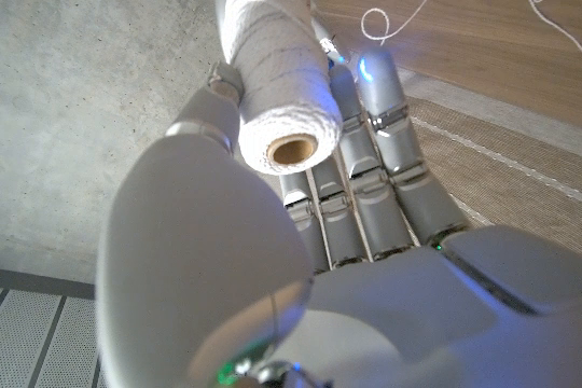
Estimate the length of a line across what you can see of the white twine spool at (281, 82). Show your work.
Real size: about 4.0 cm
Endpoints: (245, 89), (327, 74)
Size in the image = sqrt((327 - 245)^2 + (89 - 74)^2) = 83 px
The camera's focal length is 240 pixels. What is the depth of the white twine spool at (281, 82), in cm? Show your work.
Distance from the camera = focal length * real size / size in the image = 240 * 4.0 / 83 = 11.6 cm
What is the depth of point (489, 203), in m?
0.450
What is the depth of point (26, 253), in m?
0.974
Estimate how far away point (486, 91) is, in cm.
50.2
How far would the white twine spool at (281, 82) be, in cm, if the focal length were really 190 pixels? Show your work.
Distance from the camera = focal length * real size / size in the image = 190 * 4.0 / 83 = 9.2 cm
